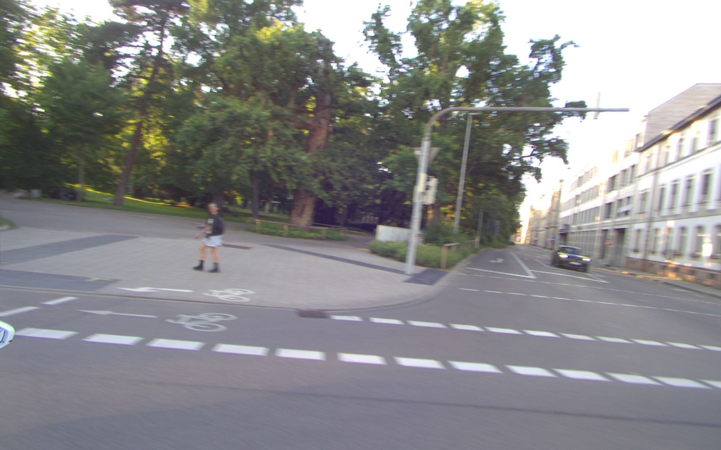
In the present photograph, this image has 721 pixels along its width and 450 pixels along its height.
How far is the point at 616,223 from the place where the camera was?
4428 cm

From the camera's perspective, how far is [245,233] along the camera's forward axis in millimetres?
22141

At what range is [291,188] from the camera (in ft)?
70.5

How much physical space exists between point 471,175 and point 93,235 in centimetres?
2691

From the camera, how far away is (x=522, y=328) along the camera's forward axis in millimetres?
6840

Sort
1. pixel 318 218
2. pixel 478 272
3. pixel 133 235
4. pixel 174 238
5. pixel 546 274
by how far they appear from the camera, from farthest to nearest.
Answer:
pixel 318 218 > pixel 546 274 > pixel 478 272 > pixel 174 238 > pixel 133 235

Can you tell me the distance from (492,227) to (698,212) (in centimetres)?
2811

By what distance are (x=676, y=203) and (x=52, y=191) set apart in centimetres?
5417

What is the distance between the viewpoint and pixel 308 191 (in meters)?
20.3

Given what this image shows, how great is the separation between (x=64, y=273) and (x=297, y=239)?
1499cm

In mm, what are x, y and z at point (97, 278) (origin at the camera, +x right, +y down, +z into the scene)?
(-5004, 781, 7012)

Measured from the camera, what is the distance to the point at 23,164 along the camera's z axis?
31842 mm

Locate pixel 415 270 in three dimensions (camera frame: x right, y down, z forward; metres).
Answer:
(1.95, 1.26, 13.58)

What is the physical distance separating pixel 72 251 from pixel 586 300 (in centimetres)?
1397

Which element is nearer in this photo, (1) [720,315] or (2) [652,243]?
(1) [720,315]

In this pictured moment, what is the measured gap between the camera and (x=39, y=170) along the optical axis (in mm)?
32722

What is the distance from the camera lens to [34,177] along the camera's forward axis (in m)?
31.9

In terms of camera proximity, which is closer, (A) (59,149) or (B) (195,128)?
(B) (195,128)

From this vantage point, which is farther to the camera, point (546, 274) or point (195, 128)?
point (195, 128)

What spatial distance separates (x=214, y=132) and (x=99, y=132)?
35.0ft

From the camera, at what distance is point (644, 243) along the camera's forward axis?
3476 centimetres

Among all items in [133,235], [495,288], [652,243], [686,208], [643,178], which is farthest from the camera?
[643,178]

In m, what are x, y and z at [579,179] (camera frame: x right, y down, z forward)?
(42.11, -10.49, 71.93)
